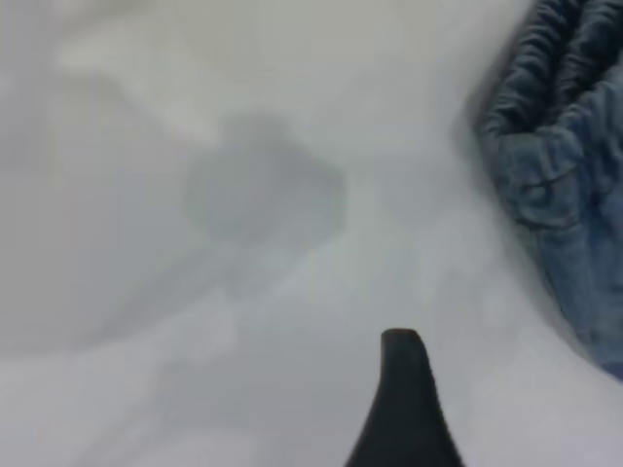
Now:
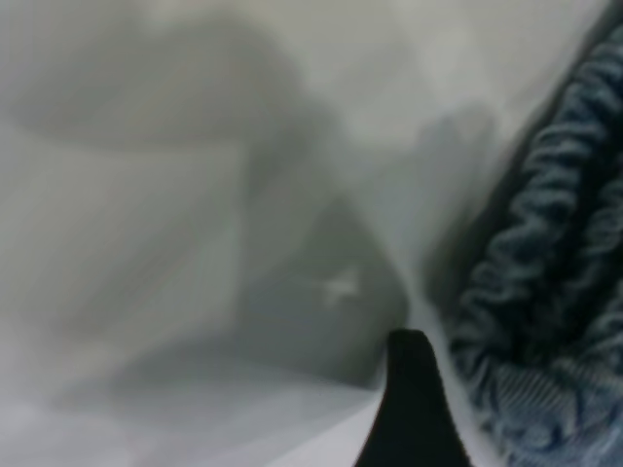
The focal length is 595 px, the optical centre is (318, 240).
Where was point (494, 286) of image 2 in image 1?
[503, 111]
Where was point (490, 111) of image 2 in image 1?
[492, 25]
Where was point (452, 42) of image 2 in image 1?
out of view
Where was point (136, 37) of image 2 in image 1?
out of view
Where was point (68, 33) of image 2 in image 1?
out of view
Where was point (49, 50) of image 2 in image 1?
out of view
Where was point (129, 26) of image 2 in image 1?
out of view
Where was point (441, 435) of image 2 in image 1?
on the gripper
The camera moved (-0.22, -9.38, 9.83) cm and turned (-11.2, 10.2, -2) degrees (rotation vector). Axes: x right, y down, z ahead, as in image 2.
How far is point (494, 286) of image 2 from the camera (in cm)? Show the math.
In image 1: (503, 111)
Lens distortion: small
With the camera's turn undone = (503, 111) rotated by (11.2, -10.2, 2) degrees = (406, -5)
Shift in y = -5 - 286 = -291 px
Pixels from centre = -5 - 240 = -245 px
Depth = (focal length * move down - pixels from centre * move ahead) / shift = (595 * (-9.38) - (-245) * 9.83) / (-291) = (-5581.1 - (-2408.35)) / (-291) = -3172.75 / (-291) = 10.9 cm
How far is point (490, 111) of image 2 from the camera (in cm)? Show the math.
In image 1: (492, 25)
Lens distortion: small
With the camera's turn undone = (492, 25) rotated by (11.2, -10.2, 2) degrees = (402, -102)
Shift in y = -102 - 111 = -213 px
Pixels from centre = -102 - 240 = -342 px
Depth = (focal length * move down - pixels from centre * move ahead) / shift = (595 * (-9.38) - (-342) * 9.83) / (-213) = (-5581.1 - (-3361.86)) / (-213) = -2219.24 / (-213) = 10.4 cm
